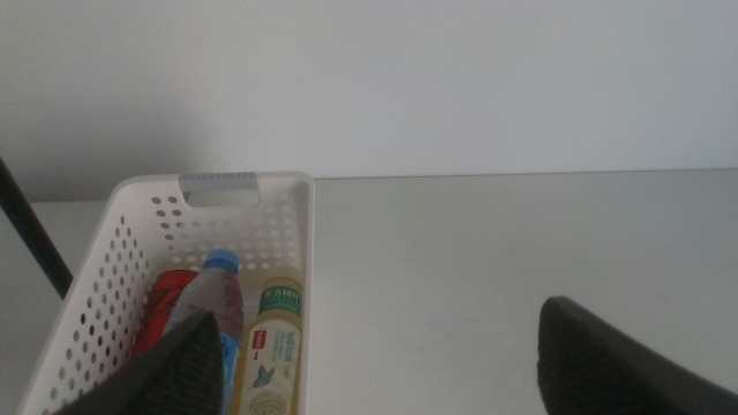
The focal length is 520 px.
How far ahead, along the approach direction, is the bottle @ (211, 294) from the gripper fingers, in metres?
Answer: It's 0.293 m.
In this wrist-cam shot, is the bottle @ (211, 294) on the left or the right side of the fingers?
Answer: Going by the photo, left.
